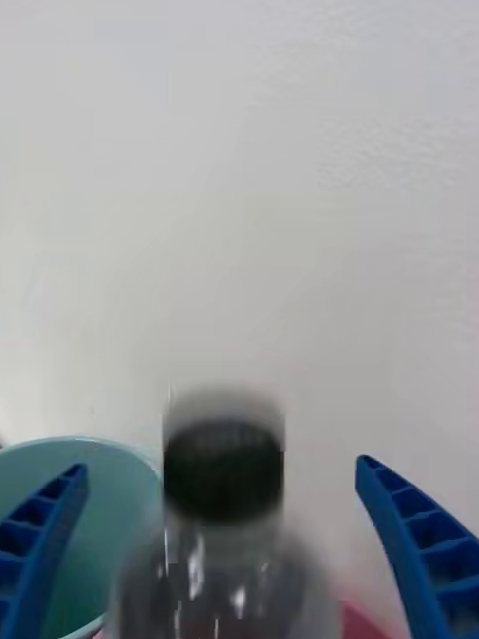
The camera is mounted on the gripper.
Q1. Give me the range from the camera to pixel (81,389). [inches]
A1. 16.9 in

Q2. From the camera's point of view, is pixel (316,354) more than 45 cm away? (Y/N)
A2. N

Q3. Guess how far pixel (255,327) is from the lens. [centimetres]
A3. 25.4 cm

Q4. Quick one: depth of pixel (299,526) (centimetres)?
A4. 26.8 cm

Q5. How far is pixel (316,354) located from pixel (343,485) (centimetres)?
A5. 7.2 cm

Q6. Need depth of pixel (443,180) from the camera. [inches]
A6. 6.8 in

